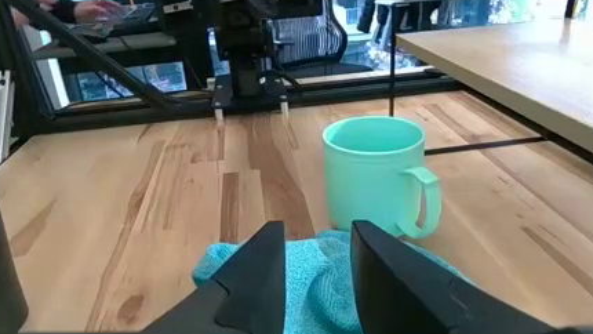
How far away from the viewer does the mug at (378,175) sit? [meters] It's roughly 0.353m from the lens.
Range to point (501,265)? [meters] Its depth is about 0.360m.
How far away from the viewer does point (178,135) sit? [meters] Approximately 0.672m.
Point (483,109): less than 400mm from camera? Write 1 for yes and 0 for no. 0
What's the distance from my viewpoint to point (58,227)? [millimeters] Point (58,227) sits about 453mm away.
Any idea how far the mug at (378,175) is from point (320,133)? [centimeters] ~29.9cm
